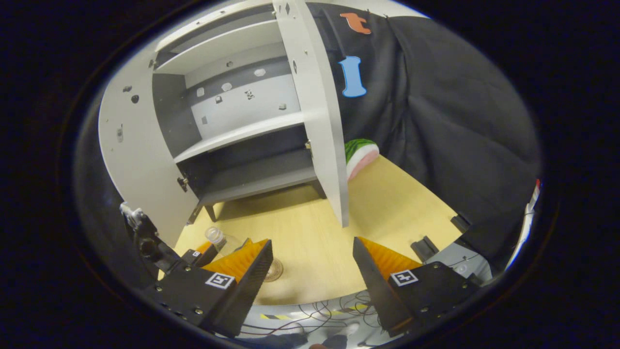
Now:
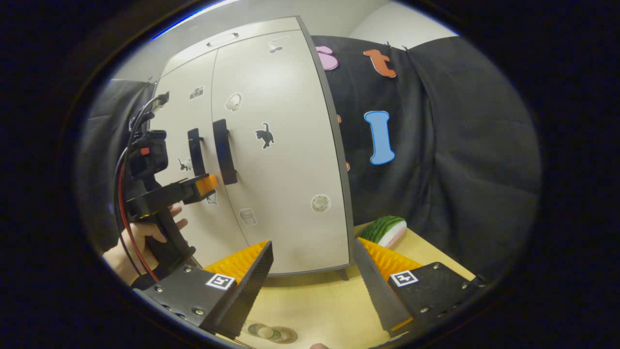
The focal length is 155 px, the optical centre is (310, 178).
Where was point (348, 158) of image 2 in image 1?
hidden
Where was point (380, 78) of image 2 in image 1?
[355, 34]
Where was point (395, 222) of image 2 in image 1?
[365, 142]
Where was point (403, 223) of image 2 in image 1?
[374, 146]
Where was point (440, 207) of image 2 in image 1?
[414, 145]
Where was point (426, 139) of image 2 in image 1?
[398, 81]
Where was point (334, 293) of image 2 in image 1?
[315, 212]
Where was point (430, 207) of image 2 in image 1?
[404, 144]
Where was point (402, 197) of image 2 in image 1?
[375, 130]
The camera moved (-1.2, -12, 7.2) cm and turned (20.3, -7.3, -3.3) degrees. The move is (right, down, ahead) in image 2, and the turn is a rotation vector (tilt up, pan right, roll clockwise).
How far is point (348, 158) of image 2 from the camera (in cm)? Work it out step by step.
In image 1: hidden, so can't triangulate
Depth ≈ 71.7 cm
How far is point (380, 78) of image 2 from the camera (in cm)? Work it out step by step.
In image 1: (355, 34)
Lens distortion: too large to triangulate
Depth ≈ 61.3 cm
